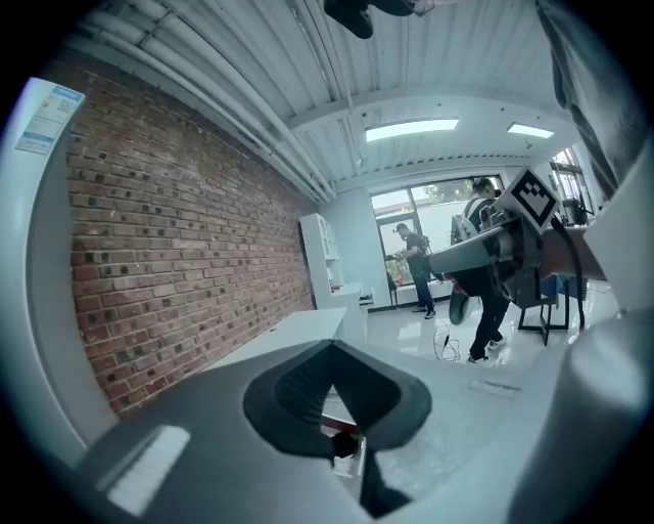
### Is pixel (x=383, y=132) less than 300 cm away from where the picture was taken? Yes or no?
Yes

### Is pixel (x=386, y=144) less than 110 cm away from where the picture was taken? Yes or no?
No

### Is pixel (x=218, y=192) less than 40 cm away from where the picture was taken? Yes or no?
No

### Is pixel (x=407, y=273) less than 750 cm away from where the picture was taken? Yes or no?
Yes

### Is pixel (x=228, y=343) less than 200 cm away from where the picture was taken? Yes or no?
Yes

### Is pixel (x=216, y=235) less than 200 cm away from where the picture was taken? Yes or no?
Yes

